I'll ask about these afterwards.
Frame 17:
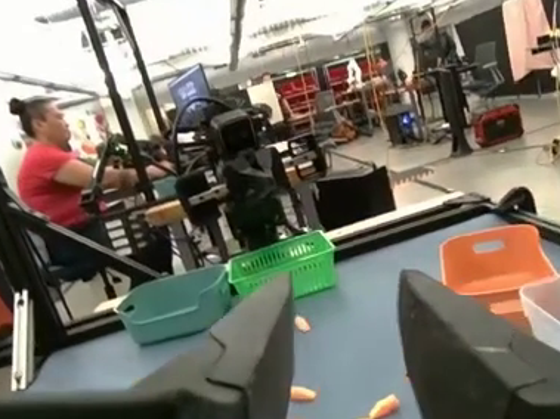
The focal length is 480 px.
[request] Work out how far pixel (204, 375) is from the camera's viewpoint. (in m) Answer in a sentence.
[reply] The estimated depth of pixel (204, 375) from the camera is 0.06 m.
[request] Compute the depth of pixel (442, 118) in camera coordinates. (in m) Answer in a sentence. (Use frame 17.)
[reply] The estimated depth of pixel (442, 118) from the camera is 4.79 m.
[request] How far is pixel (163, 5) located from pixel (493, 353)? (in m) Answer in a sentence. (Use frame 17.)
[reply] Going straight from pixel (163, 5) to pixel (493, 353) covers 4.88 m.
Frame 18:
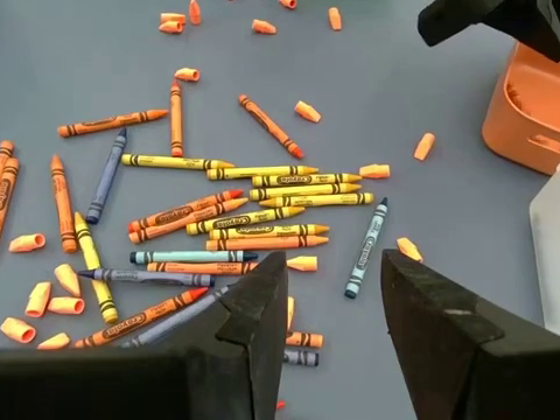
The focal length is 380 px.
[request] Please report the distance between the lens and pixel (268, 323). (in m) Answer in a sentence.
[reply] Looking through the camera, pixel (268, 323) is about 0.08 m away.
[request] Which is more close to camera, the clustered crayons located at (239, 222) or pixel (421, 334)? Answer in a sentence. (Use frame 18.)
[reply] Depth-wise, of the clustered crayons located at (239, 222) and pixel (421, 334), the nearer is pixel (421, 334).
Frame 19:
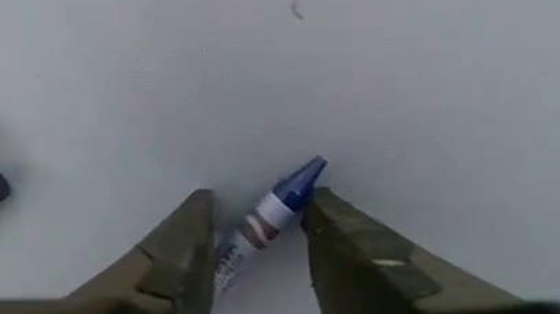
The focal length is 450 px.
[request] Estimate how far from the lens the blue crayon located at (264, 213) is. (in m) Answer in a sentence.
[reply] Looking through the camera, the blue crayon located at (264, 213) is about 0.11 m away.
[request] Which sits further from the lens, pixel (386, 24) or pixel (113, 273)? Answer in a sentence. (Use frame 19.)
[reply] For pixel (113, 273) versus pixel (386, 24), the deeper object is pixel (386, 24).
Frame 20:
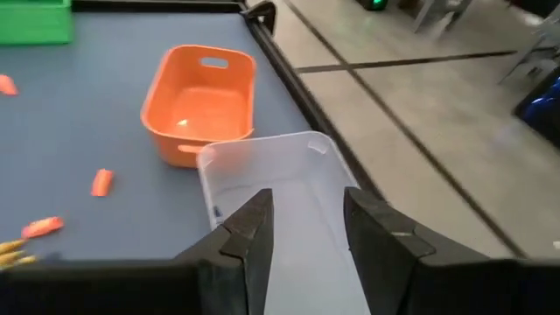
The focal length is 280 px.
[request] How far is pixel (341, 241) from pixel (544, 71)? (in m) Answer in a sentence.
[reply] A string stretched from pixel (341, 241) to pixel (544, 71) would measure 3.25 m.
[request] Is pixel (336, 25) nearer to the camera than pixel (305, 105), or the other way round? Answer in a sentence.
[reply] In the comparison between pixel (305, 105) and pixel (336, 25), the closer to the camera is pixel (305, 105).
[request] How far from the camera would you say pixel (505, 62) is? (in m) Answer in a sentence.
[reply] The estimated depth of pixel (505, 62) from the camera is 2.76 m.
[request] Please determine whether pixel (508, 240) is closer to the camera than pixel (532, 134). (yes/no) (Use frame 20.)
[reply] yes
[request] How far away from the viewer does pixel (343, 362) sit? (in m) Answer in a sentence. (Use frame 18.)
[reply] In camera coordinates, pixel (343, 362) has a depth of 0.25 m.
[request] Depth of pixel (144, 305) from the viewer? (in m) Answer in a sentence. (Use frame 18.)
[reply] The estimated depth of pixel (144, 305) from the camera is 0.27 m.
